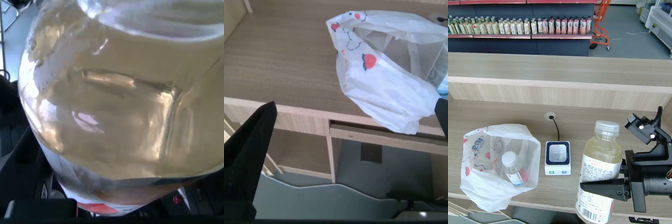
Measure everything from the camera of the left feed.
1. the depth at the spot at pixel (6, 129)? I need it in mm.
494 mm.
2. How long would a straight line from the spot at pixel (6, 129) to the spot at pixel (1, 91) be? I need it in mm.
They're about 97 mm apart.
3. Say the depth of the spot at pixel (10, 126). I need it in mm.
The camera is 496 mm from the spot at pixel (10, 126).
